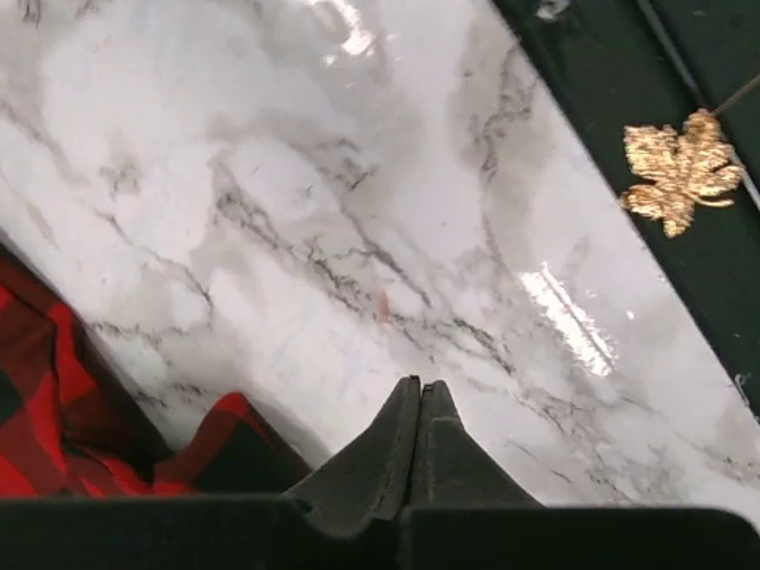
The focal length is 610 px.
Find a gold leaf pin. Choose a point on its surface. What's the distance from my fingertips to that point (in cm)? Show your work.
Where the fingertips would meet: pixel (423, 394), depth ≈ 14.9 cm
Gold leaf pin: pixel (689, 165), depth ≈ 20.0 cm
Ahead = object depth − fingertip depth = 20.0 − 14.9 = 5.1 cm
Right of the fingertips ≈ 8.5 cm
Down from the fingertips ≈ -6.9 cm
Total distance = √(ahead² + right² + down²) = √(5.1² + 8.5² + (-6.9)²) = 12.1 cm
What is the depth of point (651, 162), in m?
0.20
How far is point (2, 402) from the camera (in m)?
0.26
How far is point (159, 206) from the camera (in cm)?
22.5
